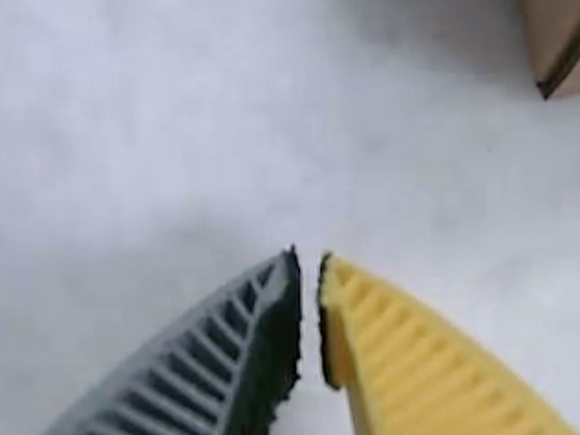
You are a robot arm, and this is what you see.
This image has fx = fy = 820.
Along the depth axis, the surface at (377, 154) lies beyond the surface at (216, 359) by 4.4 cm.
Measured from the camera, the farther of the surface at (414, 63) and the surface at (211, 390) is the surface at (414, 63).
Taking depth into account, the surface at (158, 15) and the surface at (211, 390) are 8.4 cm apart.
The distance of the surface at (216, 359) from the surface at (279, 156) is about 5.6 cm.
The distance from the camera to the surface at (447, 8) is 15.4 cm.
